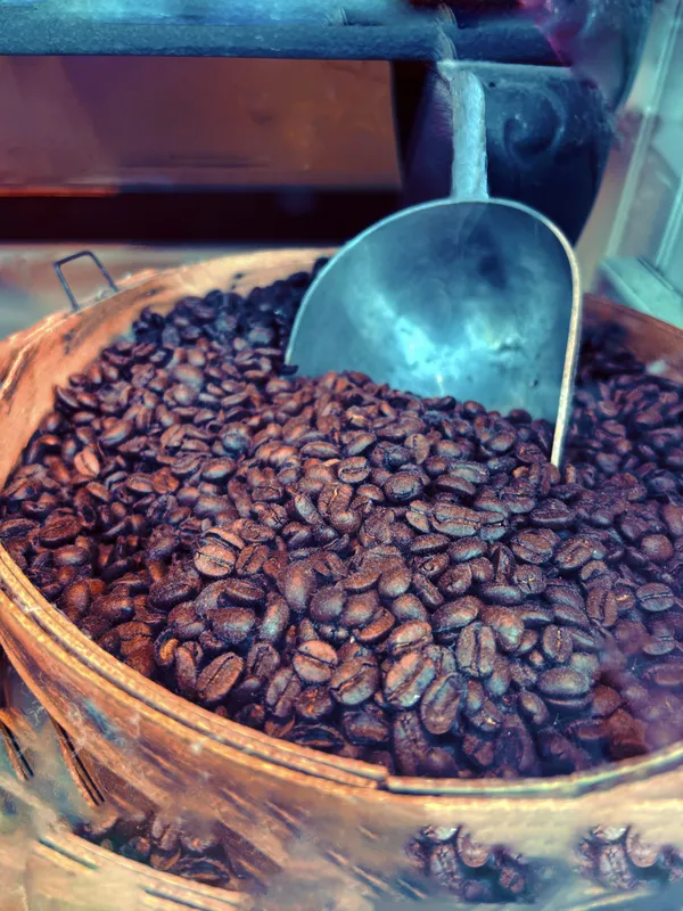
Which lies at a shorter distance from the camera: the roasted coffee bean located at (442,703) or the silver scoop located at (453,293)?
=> the roasted coffee bean
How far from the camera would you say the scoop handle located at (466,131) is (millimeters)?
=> 290 mm
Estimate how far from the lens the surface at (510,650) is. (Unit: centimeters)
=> 22.0 cm
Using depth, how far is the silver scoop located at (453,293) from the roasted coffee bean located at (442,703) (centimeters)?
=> 16.1 cm
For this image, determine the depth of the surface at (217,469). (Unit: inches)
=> 10.9 in
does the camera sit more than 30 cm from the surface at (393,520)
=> no
